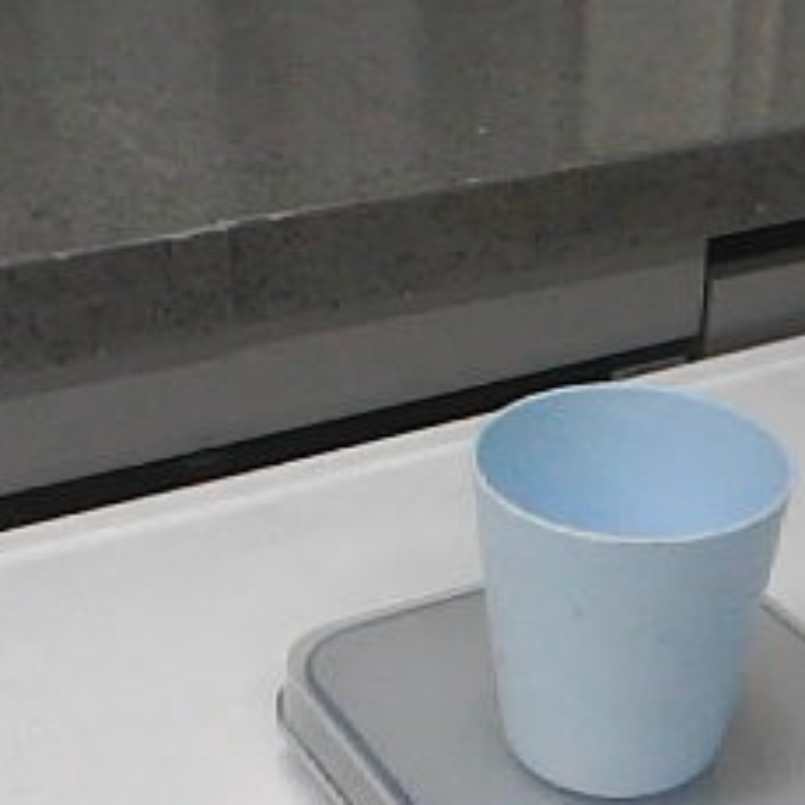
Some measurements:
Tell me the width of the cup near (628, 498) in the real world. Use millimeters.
Maybe 63 millimeters.

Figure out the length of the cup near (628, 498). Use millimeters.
103 millimeters end to end.

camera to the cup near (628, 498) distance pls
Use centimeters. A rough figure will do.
About 44 centimeters.

